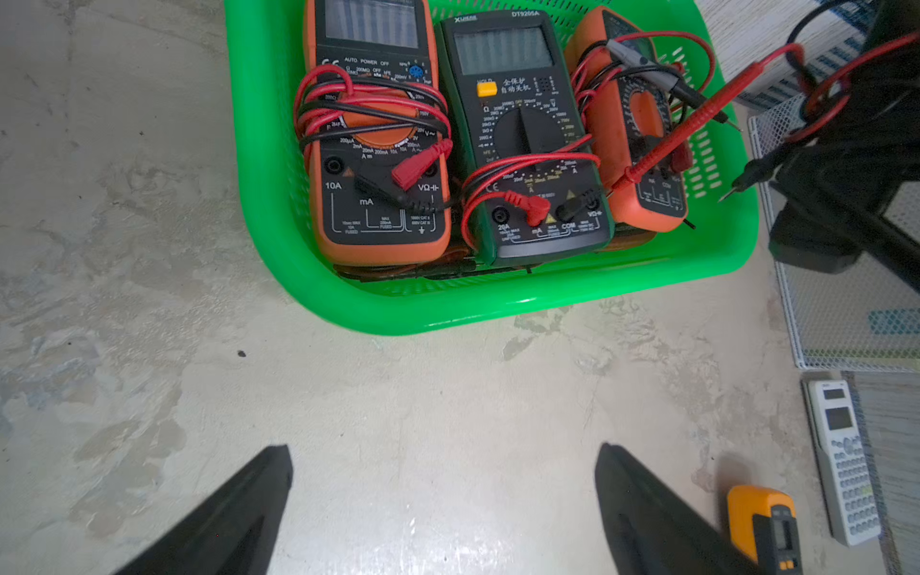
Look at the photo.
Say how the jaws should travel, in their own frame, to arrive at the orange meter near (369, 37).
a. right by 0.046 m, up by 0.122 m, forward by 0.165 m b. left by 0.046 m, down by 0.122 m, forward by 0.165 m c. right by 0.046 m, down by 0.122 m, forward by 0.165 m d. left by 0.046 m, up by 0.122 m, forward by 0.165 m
d
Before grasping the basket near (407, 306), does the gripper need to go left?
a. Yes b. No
a
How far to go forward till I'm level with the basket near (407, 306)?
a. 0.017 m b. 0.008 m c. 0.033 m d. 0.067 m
d
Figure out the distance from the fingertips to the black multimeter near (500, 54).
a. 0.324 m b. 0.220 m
b
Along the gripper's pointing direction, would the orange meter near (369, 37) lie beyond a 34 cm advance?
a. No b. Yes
a
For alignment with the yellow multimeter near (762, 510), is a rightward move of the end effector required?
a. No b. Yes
b
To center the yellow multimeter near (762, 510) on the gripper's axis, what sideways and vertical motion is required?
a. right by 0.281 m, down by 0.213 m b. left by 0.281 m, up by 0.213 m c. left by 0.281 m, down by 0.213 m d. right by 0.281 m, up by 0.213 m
a
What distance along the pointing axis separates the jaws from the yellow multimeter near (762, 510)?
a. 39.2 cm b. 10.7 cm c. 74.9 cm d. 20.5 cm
b
